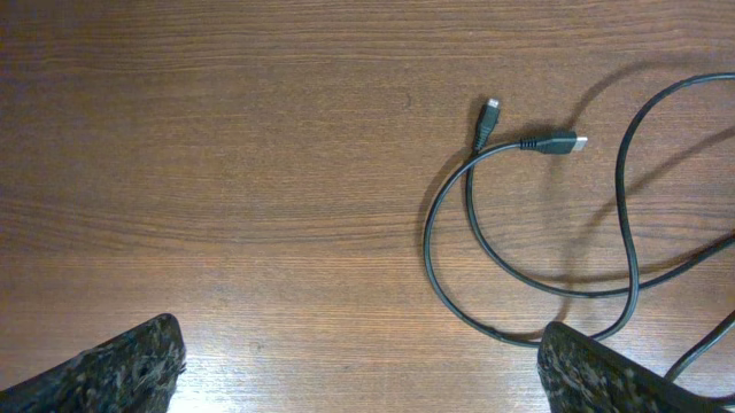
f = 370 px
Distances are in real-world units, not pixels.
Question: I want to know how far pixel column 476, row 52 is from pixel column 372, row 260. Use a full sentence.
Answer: The Euclidean distance from pixel column 476, row 52 to pixel column 372, row 260 measures 20.8 cm.

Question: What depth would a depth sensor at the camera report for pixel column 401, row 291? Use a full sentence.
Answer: Relative to the camera, pixel column 401, row 291 sits at a depth of 33.7 cm.

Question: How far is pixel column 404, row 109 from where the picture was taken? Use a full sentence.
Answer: Along the camera's viewing axis, pixel column 404, row 109 is 33.6 cm out.

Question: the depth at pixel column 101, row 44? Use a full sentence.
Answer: The picture puts pixel column 101, row 44 at a depth of 35.7 cm.

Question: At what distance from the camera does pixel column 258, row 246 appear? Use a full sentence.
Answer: The picture puts pixel column 258, row 246 at a depth of 34.7 cm.

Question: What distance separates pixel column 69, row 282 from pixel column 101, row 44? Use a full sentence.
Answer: Pixel column 69, row 282 and pixel column 101, row 44 are 23.5 cm apart.

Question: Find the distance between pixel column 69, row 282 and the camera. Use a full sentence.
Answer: By my estimate, pixel column 69, row 282 is 36.1 cm from the camera.

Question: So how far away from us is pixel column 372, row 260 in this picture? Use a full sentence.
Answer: The z-distance from the camera to pixel column 372, row 260 is 33.9 cm.

